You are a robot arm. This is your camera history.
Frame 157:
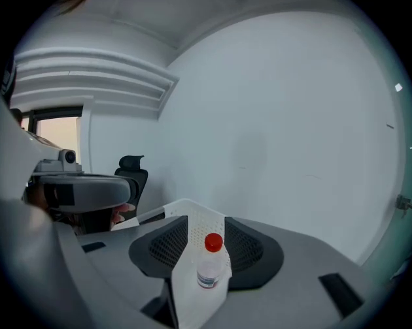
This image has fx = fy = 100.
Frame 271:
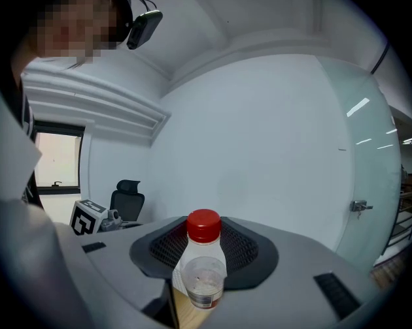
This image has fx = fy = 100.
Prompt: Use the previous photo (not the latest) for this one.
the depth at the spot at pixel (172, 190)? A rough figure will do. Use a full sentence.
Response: Looking through the camera, the spot at pixel (172, 190) is about 48 inches away.

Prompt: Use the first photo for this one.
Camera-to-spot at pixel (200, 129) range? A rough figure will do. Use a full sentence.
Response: The spot at pixel (200, 129) sits 32 inches from the camera.

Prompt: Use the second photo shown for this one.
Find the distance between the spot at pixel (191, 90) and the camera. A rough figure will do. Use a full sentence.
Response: From where the picture was taken, the spot at pixel (191, 90) is about 44 inches away.

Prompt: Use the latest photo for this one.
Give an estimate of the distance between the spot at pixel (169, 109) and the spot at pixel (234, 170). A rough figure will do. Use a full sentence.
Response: The spot at pixel (169, 109) and the spot at pixel (234, 170) sit about 51 inches from each other.

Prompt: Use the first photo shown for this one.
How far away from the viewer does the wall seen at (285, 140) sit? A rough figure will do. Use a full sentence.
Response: From the lens, the wall seen at (285, 140) is about 18 inches away.

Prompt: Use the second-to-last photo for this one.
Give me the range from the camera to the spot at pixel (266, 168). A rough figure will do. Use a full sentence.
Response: The z-distance from the camera to the spot at pixel (266, 168) is 21 inches.

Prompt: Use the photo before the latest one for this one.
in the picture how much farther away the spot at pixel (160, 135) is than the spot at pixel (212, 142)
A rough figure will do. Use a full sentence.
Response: From the viewpoint, the spot at pixel (160, 135) is farther than the spot at pixel (212, 142) by approximately 20 inches.

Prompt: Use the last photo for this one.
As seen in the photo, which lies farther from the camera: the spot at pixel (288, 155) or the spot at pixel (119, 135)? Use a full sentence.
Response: Of the spot at pixel (288, 155) and the spot at pixel (119, 135), the one sitting further away is the spot at pixel (119, 135).

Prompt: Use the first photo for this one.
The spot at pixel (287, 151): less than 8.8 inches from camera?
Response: Nope

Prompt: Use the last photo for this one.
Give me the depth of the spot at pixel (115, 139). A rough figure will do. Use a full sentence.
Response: The spot at pixel (115, 139) sits 43 inches from the camera.

